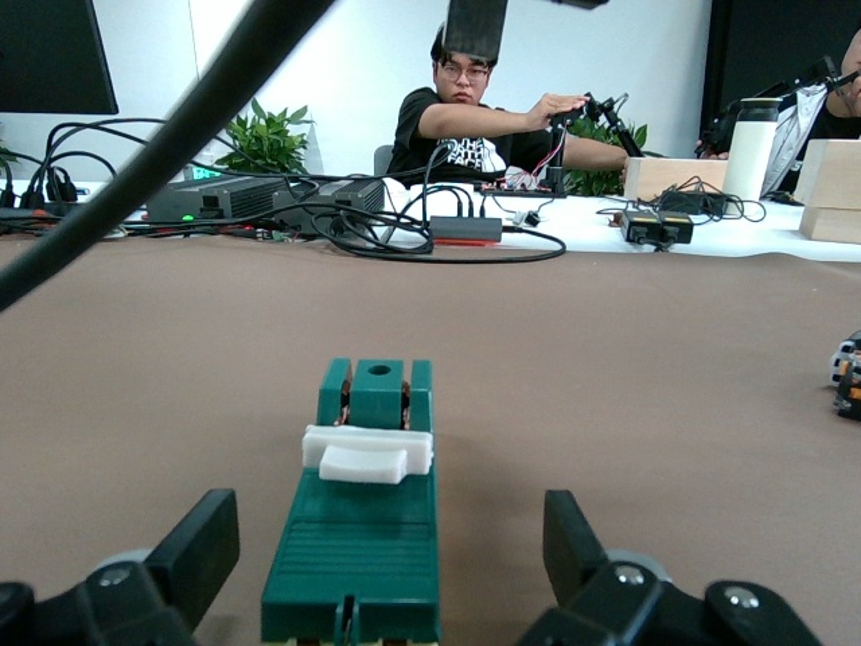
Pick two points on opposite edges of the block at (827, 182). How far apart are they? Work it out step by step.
Physical size ≈ 9.8 cm
Endpoints: (827, 140), (827, 207)
Size in pixels = 207 - 140 = 67 px
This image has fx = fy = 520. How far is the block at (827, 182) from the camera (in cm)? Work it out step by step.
Distance = focal length · physical size / size in pixels = 520 · 9.8 / 67 = 76.1 cm
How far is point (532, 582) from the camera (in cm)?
16.7
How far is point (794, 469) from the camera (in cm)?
22.7
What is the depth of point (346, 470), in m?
0.141
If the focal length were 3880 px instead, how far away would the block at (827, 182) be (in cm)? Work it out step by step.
Distance = focal length · physical size / size in pixels = 3880 · 9.8 / 67 = 567.5 cm
